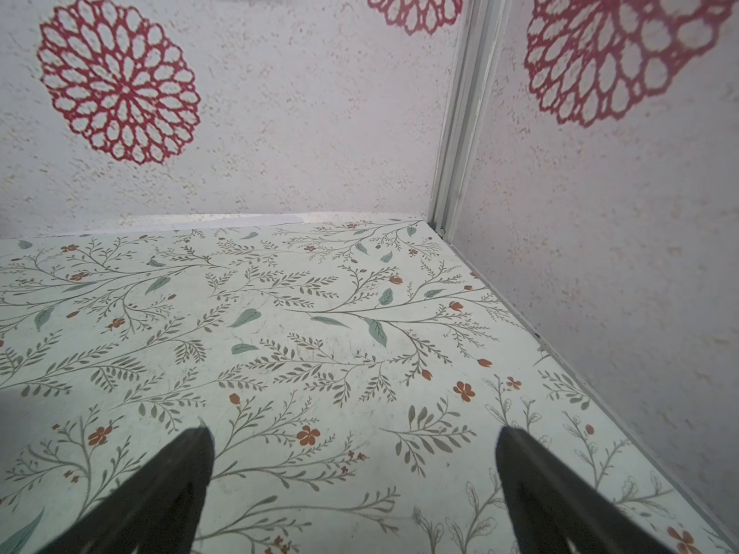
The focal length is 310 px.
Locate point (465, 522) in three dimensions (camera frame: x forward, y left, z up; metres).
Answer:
(0.186, -0.055, -0.133)

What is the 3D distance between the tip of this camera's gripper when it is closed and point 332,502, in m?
0.120

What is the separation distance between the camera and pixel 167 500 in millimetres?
78

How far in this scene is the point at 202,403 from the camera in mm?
227

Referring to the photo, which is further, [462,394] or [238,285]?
[238,285]

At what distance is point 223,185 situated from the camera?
462 mm

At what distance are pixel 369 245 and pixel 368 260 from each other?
0.040m

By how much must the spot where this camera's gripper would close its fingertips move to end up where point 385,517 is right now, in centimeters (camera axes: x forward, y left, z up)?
(8.8, -1.3, -8.2)

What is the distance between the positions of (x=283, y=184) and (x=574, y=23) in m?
0.398

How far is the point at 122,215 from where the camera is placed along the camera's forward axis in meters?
0.439

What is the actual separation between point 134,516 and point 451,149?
1.737 ft

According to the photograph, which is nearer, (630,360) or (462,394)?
(462,394)

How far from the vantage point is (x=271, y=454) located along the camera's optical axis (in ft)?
0.670

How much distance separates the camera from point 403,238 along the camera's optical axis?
469 mm

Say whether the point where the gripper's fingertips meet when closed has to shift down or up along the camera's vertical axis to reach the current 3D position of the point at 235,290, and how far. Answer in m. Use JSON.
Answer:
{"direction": "up", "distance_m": 0.036}

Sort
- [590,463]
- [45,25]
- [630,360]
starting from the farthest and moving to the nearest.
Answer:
[45,25] > [630,360] > [590,463]

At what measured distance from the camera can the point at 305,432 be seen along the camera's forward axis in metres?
0.218

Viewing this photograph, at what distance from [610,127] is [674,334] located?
7.03 inches

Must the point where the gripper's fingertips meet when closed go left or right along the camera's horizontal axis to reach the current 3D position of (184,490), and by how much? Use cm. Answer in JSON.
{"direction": "left", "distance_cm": 4.7}

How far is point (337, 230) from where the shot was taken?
0.471 m

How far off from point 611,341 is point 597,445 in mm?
123

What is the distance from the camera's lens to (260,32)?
38.2cm

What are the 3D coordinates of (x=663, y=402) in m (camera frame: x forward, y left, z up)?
(0.278, -0.249, -0.099)

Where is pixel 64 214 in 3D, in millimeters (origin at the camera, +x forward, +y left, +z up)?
(416, 435, 83)

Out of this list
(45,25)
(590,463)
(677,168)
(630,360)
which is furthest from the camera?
(45,25)

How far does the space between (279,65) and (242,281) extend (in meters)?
0.277

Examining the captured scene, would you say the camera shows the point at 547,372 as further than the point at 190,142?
No
